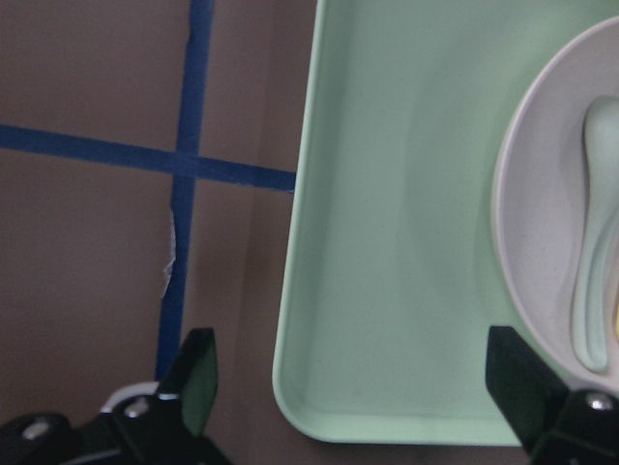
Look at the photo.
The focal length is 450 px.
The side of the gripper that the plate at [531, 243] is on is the right.
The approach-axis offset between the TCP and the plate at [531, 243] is 0.091 m.
